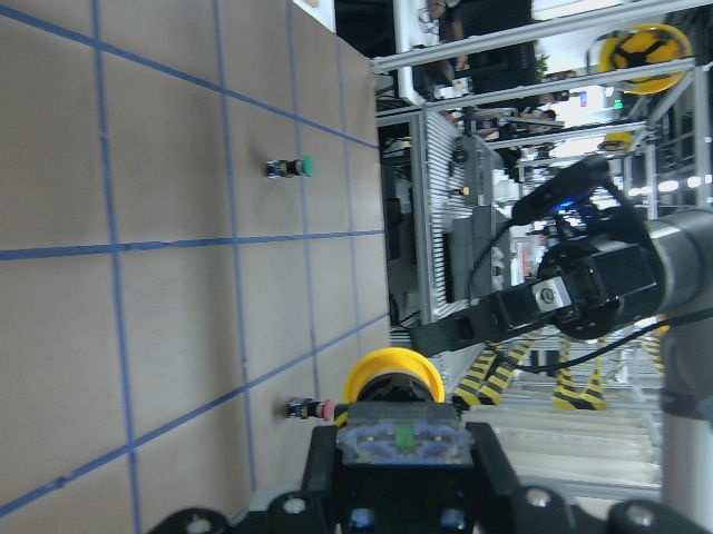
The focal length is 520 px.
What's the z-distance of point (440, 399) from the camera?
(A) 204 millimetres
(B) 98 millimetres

A

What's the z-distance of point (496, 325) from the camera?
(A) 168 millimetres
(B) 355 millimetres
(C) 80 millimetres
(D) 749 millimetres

B

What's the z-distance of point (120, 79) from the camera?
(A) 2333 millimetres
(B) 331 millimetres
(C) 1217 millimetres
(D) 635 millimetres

D

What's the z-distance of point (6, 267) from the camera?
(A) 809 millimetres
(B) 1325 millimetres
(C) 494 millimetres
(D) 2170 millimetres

C

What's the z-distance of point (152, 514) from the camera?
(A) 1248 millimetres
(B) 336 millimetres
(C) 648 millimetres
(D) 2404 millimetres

C

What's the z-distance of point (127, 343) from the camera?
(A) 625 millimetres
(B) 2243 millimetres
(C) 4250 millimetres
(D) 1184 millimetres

A

